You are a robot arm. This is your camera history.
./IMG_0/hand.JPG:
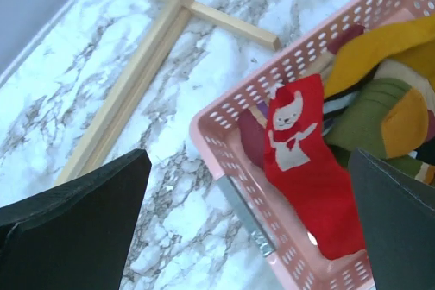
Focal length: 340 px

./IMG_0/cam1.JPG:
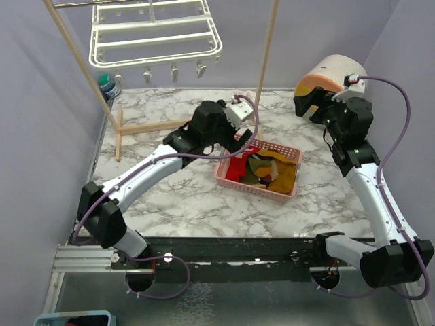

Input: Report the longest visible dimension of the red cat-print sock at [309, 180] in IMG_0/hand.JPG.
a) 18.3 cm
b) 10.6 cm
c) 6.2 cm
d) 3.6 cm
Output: a
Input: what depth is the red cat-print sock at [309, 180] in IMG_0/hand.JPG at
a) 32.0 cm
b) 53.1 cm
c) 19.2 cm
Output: a
